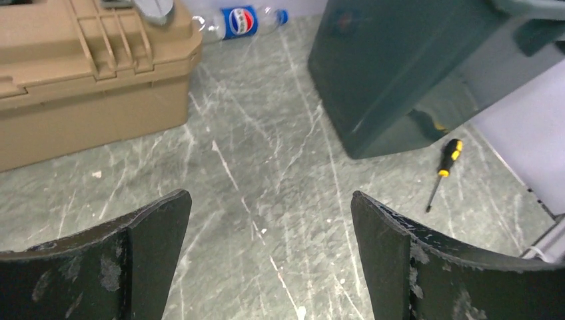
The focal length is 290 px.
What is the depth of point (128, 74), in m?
0.309
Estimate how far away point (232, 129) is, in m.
0.516
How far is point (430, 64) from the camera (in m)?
0.335
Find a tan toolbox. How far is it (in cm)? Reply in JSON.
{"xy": [96, 67], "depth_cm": 28.8}
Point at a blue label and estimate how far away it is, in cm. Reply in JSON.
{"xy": [240, 17], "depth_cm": 58.4}
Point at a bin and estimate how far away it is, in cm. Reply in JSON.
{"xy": [416, 61], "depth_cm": 34.8}
